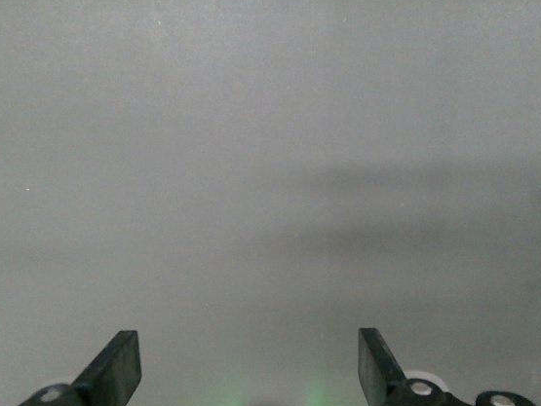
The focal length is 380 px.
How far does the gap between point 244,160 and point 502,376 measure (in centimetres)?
56.0

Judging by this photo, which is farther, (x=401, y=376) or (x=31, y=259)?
(x=31, y=259)

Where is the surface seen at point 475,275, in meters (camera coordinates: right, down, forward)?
(0.311, 0.110, 0.565)

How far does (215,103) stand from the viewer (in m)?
0.50

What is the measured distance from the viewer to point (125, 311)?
60.1cm

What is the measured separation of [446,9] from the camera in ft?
1.50

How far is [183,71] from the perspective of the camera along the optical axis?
0.49 meters

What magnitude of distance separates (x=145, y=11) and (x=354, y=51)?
0.862 ft

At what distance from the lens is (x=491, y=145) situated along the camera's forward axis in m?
0.51

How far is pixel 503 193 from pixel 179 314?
51.7 centimetres

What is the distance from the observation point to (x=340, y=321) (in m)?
0.60

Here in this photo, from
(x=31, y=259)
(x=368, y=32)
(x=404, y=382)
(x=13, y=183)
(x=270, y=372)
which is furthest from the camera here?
(x=270, y=372)

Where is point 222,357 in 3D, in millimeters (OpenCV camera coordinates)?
(-80, 259, 624)

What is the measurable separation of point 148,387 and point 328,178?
475 millimetres

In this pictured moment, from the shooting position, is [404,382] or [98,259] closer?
[404,382]

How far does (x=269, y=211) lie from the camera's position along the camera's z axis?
544 mm

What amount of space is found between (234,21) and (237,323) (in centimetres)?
43.9

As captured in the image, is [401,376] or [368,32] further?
[368,32]

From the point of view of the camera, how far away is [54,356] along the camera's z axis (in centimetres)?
63.2

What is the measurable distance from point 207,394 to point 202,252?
273mm

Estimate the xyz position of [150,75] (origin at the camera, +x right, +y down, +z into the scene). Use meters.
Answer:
(-0.155, -0.165, 0.491)

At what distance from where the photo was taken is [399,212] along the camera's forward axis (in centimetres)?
53.9

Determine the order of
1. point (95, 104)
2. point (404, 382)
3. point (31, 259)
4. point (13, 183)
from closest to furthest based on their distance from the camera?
point (404, 382), point (95, 104), point (13, 183), point (31, 259)
